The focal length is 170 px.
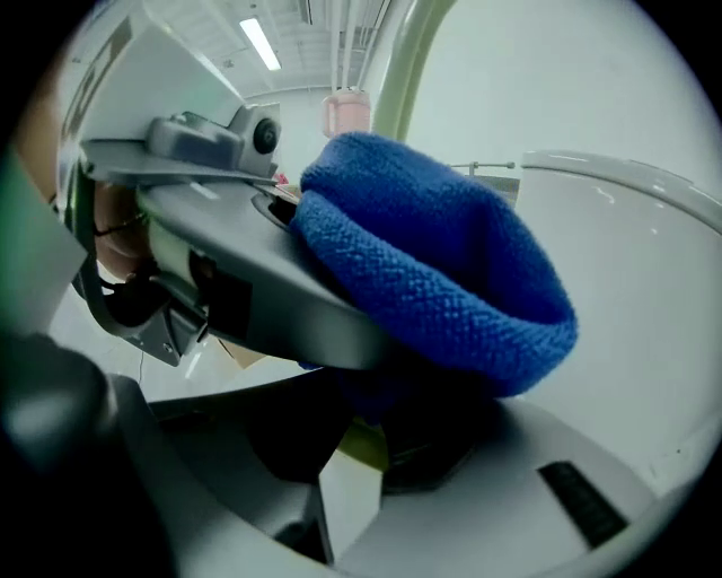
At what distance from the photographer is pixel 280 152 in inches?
113.09

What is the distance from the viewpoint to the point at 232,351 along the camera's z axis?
376 millimetres
